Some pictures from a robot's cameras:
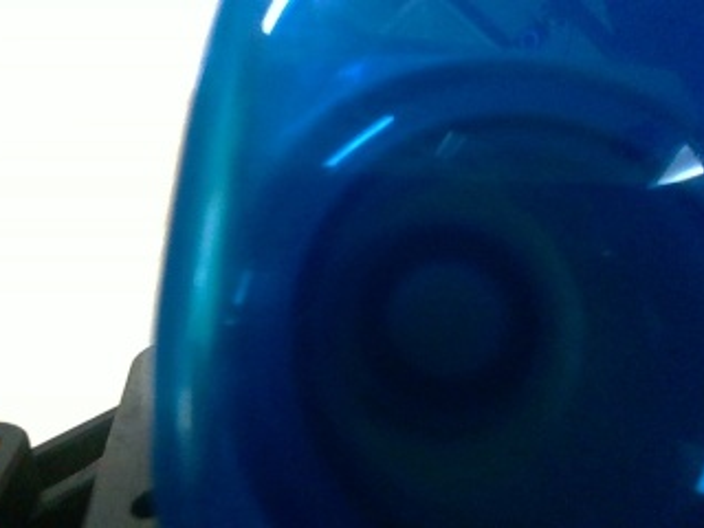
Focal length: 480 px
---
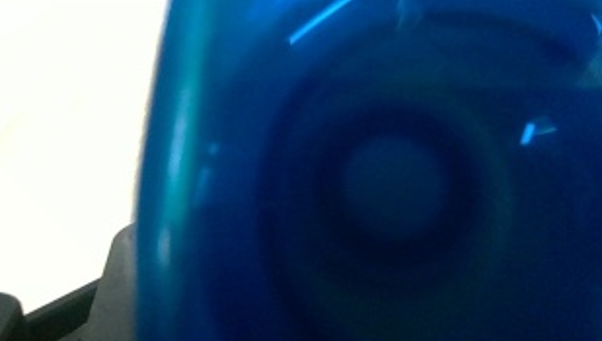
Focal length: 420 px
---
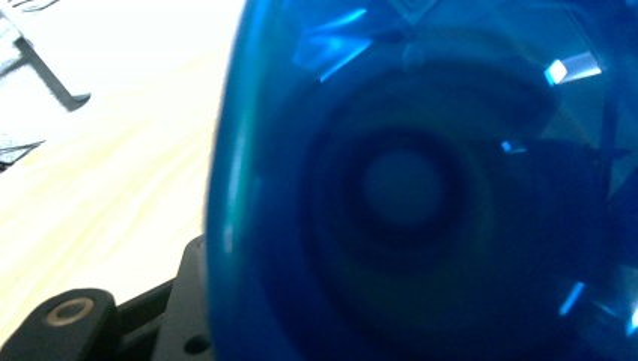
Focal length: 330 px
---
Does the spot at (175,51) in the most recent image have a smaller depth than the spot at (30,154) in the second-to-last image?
No.
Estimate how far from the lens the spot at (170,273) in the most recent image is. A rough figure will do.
25 cm.
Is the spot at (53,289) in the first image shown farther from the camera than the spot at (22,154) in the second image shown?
No.
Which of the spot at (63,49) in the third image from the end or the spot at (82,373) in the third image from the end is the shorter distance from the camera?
The spot at (82,373) in the third image from the end.
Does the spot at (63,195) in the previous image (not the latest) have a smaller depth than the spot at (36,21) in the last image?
Yes.
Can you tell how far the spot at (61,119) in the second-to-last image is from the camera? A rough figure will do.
27 cm.
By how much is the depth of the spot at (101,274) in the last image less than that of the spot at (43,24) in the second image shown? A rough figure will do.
5 cm.
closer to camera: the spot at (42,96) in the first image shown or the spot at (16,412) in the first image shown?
The spot at (16,412) in the first image shown.
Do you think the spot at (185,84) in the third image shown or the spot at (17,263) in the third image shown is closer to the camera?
The spot at (17,263) in the third image shown.
